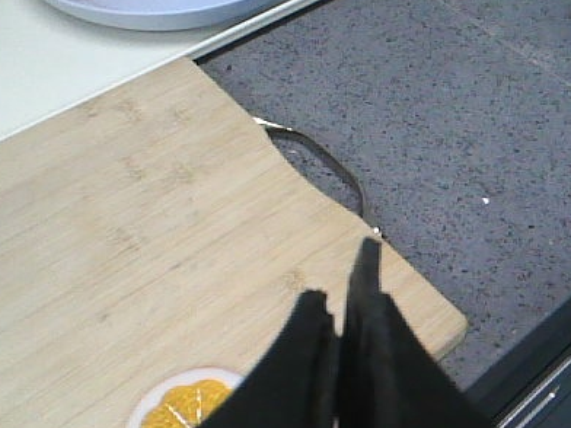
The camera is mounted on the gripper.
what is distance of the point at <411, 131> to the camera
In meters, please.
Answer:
0.411 meters.
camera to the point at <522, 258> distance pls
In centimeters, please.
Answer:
35.2 centimeters.
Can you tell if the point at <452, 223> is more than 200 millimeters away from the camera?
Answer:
Yes.
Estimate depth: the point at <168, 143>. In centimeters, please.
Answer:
39.5 centimeters.
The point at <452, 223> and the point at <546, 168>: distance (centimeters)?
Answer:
6.9 centimeters.
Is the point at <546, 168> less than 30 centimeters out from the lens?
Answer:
No.
